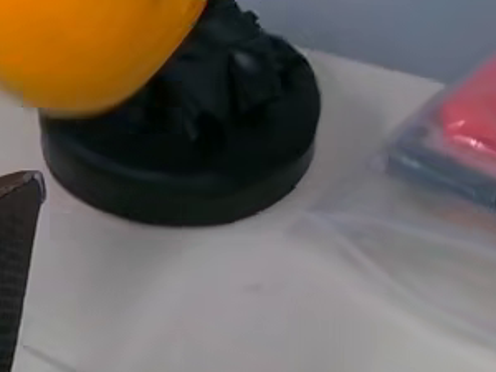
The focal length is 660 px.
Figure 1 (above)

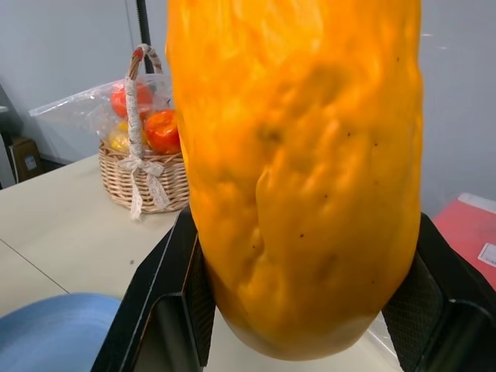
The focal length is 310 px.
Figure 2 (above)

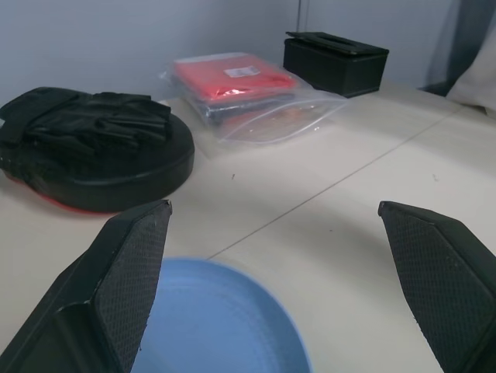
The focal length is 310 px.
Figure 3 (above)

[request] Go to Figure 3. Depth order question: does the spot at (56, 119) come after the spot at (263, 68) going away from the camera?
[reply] No
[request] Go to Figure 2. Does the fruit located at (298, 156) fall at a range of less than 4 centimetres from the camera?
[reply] No
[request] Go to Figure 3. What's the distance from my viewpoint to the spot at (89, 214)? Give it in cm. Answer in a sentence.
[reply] The range from the camera to the spot at (89, 214) is 34.0 centimetres.
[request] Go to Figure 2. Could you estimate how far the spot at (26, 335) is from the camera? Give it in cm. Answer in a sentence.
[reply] Relative to the camera, the spot at (26, 335) sits at a depth of 30.6 centimetres.
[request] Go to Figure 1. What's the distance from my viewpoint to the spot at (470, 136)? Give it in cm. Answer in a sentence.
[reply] The camera is separated from the spot at (470, 136) by 40.3 centimetres.
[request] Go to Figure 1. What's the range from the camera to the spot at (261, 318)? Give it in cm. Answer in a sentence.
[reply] From where the picture was taken, the spot at (261, 318) is about 35.4 centimetres away.
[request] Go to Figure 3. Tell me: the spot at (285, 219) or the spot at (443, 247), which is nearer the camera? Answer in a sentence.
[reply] Comparing how far the spot at (285, 219) and the spot at (443, 247) are from the camera, the nearer is the spot at (443, 247).
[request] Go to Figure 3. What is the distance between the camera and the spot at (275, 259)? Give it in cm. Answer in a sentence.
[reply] The range from the camera to the spot at (275, 259) is 28.0 centimetres.
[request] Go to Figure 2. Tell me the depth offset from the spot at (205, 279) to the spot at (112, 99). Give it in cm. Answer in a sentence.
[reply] From the camera, the spot at (112, 99) is more distant than the spot at (205, 279) by 40.9 centimetres.
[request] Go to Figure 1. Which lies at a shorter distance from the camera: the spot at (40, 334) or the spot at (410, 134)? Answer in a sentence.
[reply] Between the spot at (40, 334) and the spot at (410, 134), the one that comes first in depth is the spot at (40, 334).
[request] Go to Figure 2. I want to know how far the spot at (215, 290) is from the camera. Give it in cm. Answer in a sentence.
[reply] The spot at (215, 290) sits 6.7 centimetres from the camera.
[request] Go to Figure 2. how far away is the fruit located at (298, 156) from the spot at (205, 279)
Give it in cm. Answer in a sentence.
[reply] A straight line from the spot at (205, 279) to the fruit located at (298, 156) would be 3.6 centimetres long.
